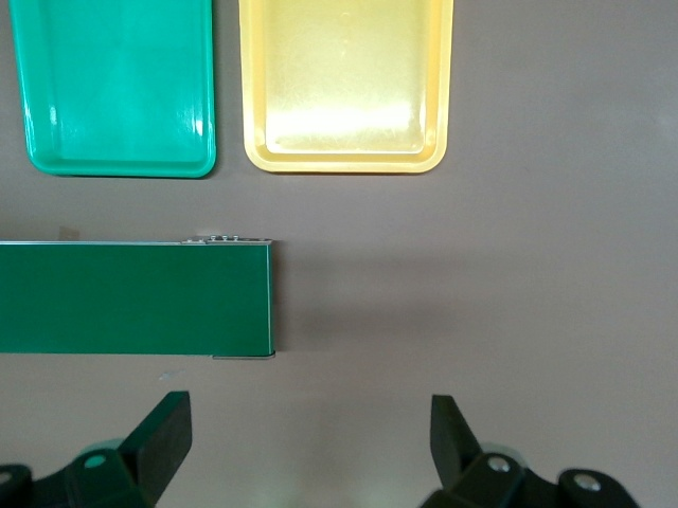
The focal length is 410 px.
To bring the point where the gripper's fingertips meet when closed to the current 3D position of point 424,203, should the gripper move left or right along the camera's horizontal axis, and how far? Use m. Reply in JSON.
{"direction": "right", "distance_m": 0.126}

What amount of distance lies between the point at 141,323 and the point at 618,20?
736 mm

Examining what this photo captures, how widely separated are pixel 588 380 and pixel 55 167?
2.706 feet

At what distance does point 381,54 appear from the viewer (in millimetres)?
539

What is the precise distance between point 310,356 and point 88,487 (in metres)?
0.528

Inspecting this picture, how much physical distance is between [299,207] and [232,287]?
0.143 m

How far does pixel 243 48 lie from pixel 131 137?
0.197 meters

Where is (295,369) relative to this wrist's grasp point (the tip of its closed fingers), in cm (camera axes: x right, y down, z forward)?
(-6.0, 11.3, 45.6)

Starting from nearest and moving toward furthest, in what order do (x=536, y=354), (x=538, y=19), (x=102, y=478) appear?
1. (x=102, y=478)
2. (x=538, y=19)
3. (x=536, y=354)

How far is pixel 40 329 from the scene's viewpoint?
1.768 feet

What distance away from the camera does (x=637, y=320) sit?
0.600 m

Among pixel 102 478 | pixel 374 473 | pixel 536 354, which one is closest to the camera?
pixel 102 478

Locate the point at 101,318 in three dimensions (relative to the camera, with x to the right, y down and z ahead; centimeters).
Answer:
(-31.6, 8.2, 53.5)

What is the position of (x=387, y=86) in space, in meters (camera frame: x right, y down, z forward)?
(0.061, -0.227, 0.547)

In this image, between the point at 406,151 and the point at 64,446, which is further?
the point at 64,446

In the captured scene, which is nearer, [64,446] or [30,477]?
[30,477]

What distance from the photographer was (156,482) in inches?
4.81

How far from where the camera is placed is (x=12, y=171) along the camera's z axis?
22.49 inches

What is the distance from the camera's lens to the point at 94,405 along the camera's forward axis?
0.636 meters

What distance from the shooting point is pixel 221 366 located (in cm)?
62.1

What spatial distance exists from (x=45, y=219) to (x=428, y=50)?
23.04 inches

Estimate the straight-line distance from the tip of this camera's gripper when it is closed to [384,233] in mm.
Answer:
433

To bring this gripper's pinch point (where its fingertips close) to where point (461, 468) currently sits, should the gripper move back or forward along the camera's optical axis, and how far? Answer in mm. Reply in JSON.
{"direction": "back", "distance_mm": 51}

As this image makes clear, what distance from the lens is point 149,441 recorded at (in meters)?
0.117

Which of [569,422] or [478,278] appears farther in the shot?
[569,422]

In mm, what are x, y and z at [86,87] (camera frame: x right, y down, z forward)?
(-345, -228, 549)

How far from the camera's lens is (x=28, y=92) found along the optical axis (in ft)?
1.741
